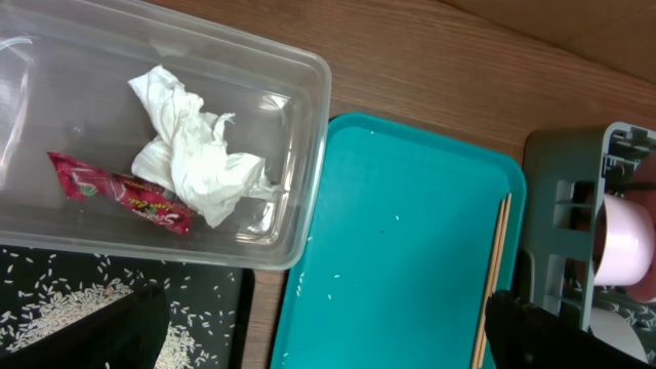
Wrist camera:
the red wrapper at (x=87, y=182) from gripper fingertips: 0.30 meters
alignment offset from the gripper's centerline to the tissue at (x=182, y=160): left by 0.13 meters / down by 0.04 meters
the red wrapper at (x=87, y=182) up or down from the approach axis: down
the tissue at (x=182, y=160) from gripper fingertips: 0.25 meters
